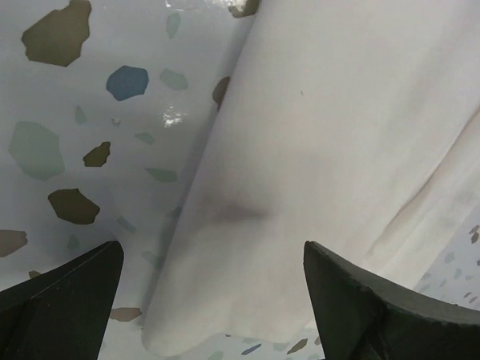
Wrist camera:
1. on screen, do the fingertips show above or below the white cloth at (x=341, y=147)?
The fingertips appear below the white cloth at (x=341, y=147) in the picture.
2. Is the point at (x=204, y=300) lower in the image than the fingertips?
Yes.
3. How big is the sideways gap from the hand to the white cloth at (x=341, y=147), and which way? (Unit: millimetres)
Looks like 69 mm right.
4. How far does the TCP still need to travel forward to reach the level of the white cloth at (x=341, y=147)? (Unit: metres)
0.048 m more.
